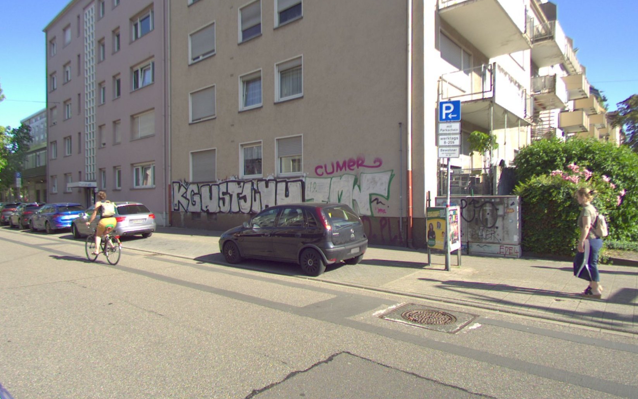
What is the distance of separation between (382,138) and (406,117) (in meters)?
0.92

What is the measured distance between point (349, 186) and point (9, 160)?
32.0 metres

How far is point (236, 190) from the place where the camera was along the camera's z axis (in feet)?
52.1

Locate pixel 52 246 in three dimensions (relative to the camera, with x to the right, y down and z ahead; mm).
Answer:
(-9413, 1623, 13212)

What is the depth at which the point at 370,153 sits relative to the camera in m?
11.9

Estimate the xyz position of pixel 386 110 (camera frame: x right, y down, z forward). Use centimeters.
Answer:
(199, -255, 1151)

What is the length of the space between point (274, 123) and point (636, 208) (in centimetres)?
1086

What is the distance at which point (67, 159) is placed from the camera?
28530 millimetres

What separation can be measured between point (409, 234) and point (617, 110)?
60610 millimetres

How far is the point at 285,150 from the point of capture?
46.9 feet

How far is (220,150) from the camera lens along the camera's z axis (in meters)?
16.6

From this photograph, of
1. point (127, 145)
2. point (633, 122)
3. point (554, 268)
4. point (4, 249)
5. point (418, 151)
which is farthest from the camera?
point (633, 122)

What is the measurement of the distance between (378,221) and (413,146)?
2.40m

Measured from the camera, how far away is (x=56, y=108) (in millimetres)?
30037

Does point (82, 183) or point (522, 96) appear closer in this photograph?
point (522, 96)

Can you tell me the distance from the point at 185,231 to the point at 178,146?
435 cm

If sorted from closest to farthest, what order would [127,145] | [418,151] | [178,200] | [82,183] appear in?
[418,151] < [178,200] < [127,145] < [82,183]

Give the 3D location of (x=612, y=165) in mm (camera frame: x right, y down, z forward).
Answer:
(6810, -767, 9386)

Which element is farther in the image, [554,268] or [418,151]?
[418,151]

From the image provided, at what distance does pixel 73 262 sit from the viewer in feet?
31.3

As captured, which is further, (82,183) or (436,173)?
(82,183)

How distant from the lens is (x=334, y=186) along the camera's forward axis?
12733 millimetres

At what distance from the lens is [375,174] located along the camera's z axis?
1178 cm
